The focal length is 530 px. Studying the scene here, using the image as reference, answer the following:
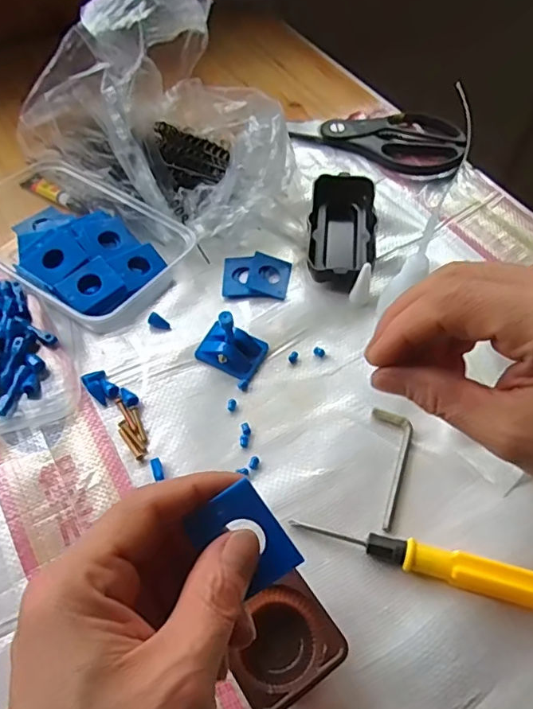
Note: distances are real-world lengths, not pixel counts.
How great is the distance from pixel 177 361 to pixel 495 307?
0.240m

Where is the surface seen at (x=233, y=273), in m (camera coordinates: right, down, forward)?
(-0.027, -0.064, 0.427)

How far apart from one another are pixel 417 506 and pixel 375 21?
61.02 inches

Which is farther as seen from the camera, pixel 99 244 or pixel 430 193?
pixel 430 193

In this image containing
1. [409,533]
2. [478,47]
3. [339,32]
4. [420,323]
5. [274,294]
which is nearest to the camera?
[420,323]

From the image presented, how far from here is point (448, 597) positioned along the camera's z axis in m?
0.286

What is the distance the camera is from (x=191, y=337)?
1.279 ft

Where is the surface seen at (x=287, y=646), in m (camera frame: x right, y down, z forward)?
(0.011, 0.154, 0.273)

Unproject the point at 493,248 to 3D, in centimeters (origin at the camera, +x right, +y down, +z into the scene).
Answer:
(18.8, -8.7, 45.1)

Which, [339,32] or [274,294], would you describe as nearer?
[274,294]

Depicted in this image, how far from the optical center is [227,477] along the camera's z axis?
0.683ft

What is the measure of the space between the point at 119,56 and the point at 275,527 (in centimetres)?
37.8

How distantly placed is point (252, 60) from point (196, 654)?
63.1 cm

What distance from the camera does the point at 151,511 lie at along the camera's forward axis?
190 mm

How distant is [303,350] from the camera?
0.388 metres

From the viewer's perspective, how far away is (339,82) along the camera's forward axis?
0.600 m

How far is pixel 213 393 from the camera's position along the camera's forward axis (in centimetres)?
36.4

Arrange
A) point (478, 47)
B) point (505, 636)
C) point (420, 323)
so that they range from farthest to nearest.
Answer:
point (478, 47)
point (505, 636)
point (420, 323)

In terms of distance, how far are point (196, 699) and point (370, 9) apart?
1.705 metres

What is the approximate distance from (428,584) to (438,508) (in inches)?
1.89

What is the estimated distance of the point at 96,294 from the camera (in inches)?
15.42

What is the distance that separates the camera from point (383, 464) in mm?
332

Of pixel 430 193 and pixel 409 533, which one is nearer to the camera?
pixel 409 533
